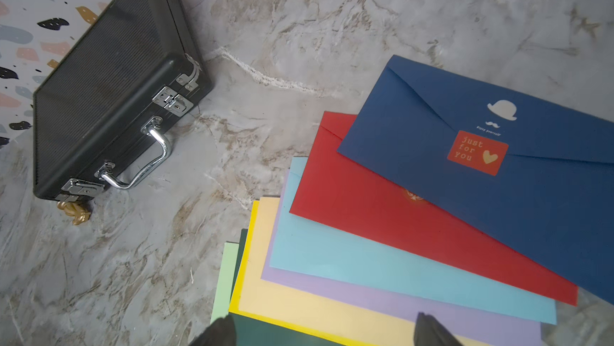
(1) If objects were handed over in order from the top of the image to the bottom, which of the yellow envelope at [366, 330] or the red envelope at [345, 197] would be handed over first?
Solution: The red envelope
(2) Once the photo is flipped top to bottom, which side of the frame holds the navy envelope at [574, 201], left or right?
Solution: Right
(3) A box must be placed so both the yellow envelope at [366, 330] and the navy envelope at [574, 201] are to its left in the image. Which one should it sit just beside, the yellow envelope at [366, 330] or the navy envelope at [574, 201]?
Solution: The navy envelope
